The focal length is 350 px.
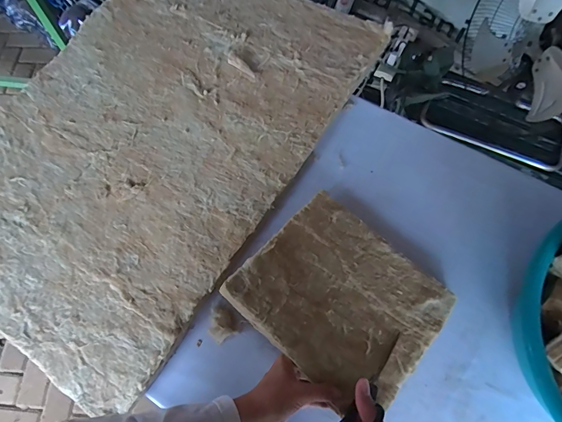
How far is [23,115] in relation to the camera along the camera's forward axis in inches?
24.36

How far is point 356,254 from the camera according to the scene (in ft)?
1.672

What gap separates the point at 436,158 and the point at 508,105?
2.560 feet

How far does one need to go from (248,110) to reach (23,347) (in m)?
0.505

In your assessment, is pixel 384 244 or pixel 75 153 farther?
pixel 75 153

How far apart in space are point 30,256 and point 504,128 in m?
1.249

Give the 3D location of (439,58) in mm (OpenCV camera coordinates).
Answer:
(505, -490, 1212)

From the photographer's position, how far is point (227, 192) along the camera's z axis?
55.9cm

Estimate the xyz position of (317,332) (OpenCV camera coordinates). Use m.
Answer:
(0.046, 0.156, 0.449)

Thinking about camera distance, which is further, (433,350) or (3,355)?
(3,355)

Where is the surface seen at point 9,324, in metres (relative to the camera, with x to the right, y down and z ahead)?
(-0.397, 0.166, 0.475)

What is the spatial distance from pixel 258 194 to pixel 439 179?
30.0 cm

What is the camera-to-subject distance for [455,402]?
0.477 metres

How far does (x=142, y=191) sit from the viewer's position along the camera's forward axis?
1.826ft

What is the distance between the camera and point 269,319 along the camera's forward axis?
44.7cm

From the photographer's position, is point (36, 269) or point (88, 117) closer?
point (36, 269)

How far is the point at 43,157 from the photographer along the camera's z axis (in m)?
0.581

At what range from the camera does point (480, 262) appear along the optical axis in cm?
54.7

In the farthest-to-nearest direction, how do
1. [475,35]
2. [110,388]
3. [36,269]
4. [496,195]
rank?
[475,35], [496,195], [36,269], [110,388]

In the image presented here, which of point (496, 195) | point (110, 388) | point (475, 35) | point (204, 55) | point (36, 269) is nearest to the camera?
point (110, 388)

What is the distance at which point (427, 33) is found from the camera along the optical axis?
4.501 feet

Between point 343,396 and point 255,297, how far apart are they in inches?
6.28

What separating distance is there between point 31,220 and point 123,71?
12.68 inches
